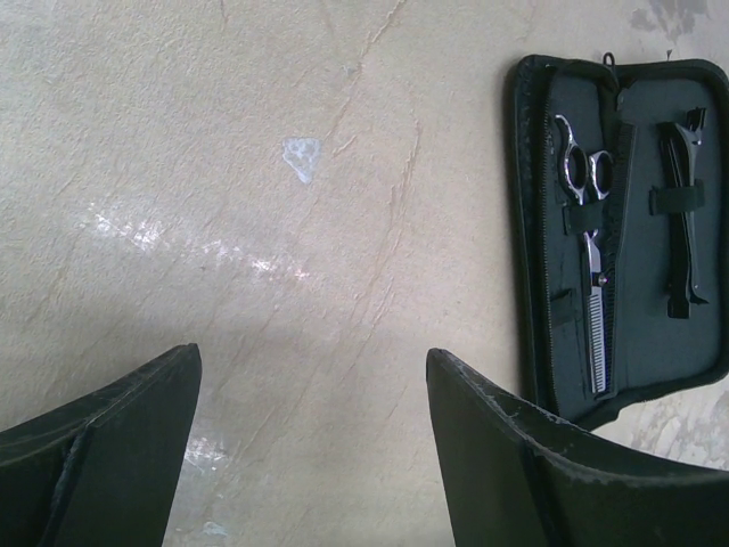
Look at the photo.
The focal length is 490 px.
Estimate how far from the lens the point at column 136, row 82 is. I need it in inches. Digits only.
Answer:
5.9
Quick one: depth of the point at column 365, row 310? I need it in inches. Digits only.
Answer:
8.2
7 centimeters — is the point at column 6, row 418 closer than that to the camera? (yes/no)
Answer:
no
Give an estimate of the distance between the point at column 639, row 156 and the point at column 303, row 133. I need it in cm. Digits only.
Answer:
23.1
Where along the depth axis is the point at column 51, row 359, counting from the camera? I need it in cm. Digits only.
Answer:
13.9
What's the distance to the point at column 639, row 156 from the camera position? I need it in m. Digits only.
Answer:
0.311
